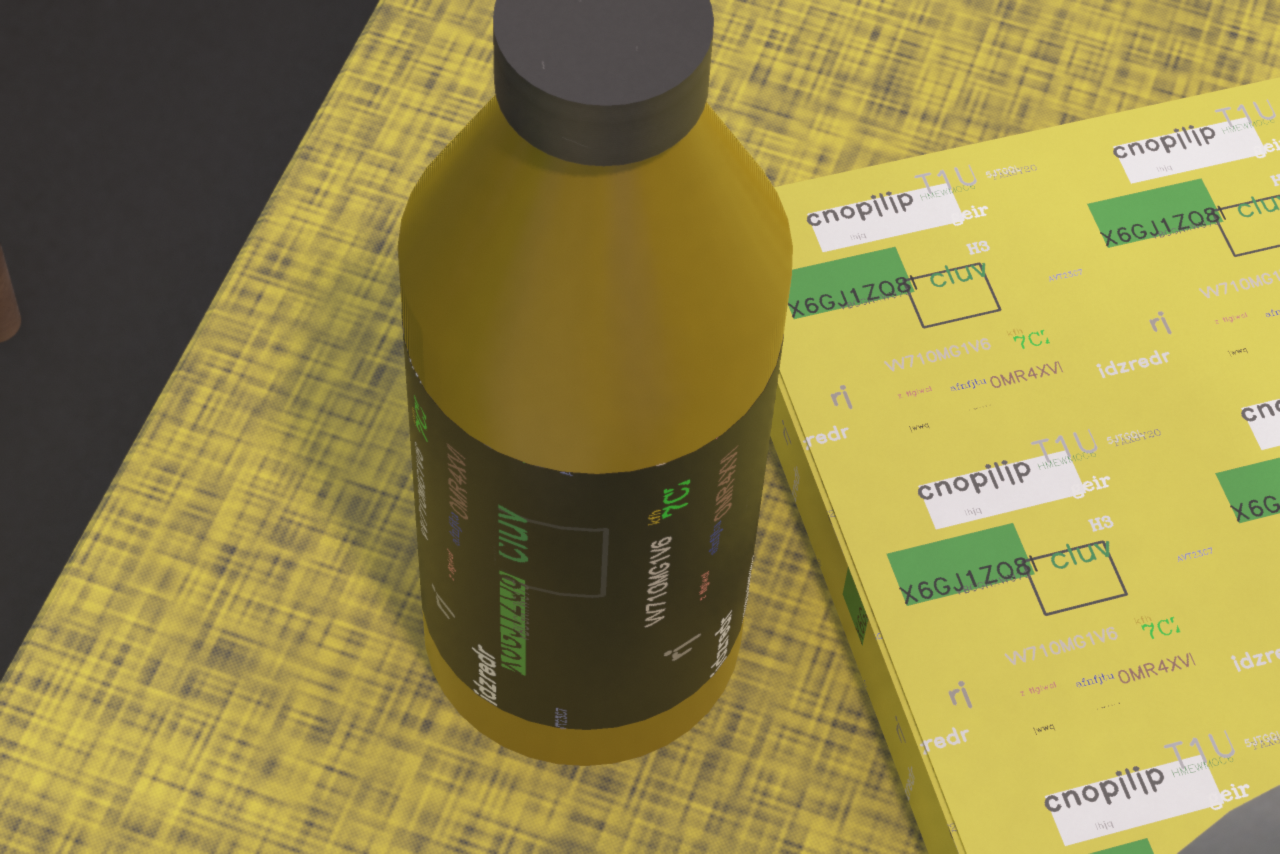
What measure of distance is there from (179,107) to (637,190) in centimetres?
122.5

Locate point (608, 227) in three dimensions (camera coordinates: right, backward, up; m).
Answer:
(-0.004, -0.382, 0.028)

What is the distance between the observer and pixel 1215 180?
21.64 inches

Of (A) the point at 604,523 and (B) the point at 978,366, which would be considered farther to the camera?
(B) the point at 978,366

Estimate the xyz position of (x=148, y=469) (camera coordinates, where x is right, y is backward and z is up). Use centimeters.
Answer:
(-9.5, -52.8, -0.8)

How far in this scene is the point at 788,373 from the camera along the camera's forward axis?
521mm

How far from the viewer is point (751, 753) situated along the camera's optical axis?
0.500m

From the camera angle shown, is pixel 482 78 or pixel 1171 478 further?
pixel 482 78

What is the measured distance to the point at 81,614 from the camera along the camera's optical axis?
0.510 meters

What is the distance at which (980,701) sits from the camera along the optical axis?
484 mm

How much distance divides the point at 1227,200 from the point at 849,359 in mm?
88

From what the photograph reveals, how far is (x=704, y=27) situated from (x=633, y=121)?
0.017 meters

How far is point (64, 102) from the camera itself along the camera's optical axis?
156.5cm

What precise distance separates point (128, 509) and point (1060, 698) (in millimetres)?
180

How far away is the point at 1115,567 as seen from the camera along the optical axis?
500mm

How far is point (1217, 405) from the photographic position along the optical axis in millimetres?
520

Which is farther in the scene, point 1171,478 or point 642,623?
point 1171,478
